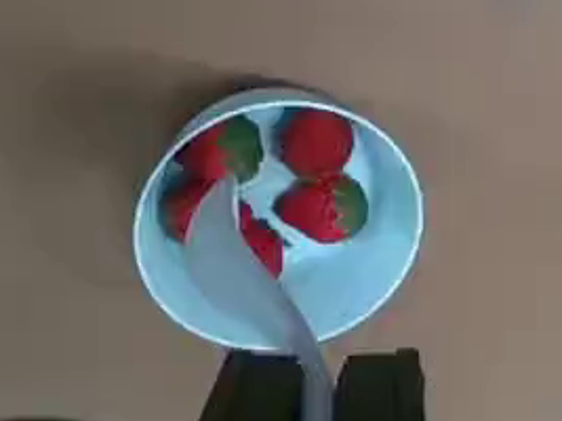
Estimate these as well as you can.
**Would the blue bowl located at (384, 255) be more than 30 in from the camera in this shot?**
No.

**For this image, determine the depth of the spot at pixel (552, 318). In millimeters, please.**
452 mm.

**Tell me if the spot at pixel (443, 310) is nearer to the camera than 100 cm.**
Yes.

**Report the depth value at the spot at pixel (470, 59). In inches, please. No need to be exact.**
14 in.

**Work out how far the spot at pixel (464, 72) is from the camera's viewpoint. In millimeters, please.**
370 mm.

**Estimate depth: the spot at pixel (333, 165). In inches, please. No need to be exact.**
14 in.

